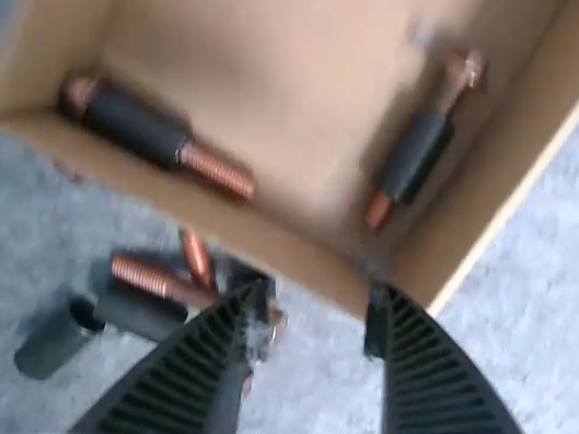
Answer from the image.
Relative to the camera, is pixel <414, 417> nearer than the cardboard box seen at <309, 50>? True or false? true
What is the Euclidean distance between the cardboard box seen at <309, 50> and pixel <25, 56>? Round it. 9 centimeters
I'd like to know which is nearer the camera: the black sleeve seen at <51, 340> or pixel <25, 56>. pixel <25, 56>
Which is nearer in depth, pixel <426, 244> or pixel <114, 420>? pixel <114, 420>
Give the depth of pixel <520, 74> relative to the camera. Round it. 18 centimeters
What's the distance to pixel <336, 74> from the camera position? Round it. 19 centimeters
